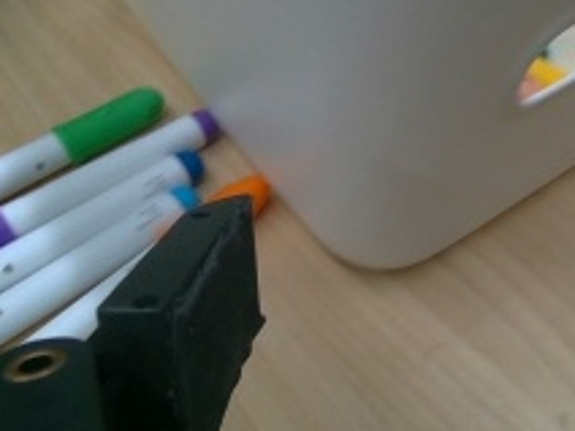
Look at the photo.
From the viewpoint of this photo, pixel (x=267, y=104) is 20.0 cm away.
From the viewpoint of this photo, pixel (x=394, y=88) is 14.2 cm away.
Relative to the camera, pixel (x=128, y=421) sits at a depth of 7.5 cm.
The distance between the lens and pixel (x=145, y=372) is 7.2 cm.
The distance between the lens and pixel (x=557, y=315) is 21.6 cm.
